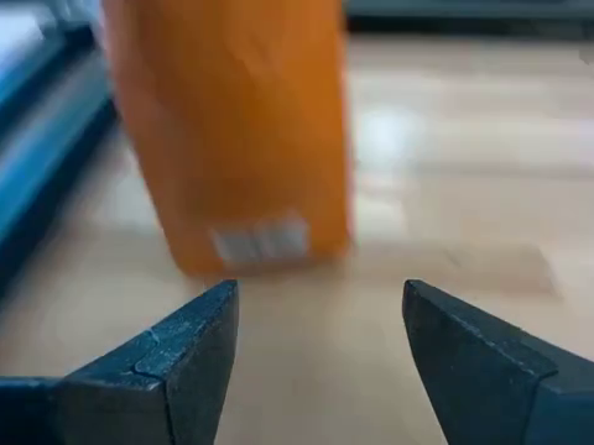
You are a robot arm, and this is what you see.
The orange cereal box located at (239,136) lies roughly 48mm from the fingertips.
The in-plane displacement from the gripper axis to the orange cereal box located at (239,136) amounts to 22mm to the left and 41mm up.
